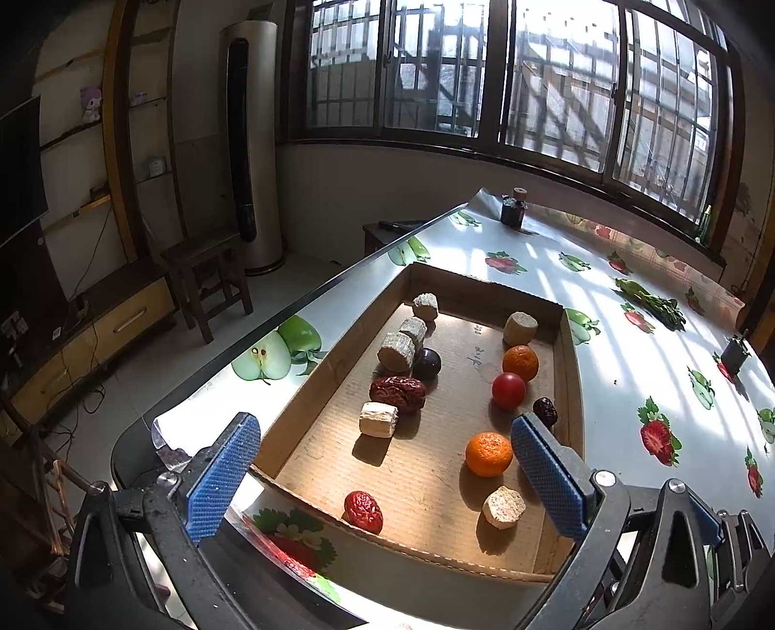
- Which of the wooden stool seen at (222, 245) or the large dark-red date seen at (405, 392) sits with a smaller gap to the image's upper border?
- the wooden stool
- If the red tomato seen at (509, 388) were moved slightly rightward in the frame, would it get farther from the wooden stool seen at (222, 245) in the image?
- yes
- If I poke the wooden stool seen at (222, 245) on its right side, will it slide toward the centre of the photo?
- no
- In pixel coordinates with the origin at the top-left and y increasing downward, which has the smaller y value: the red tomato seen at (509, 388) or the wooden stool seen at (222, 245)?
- the wooden stool
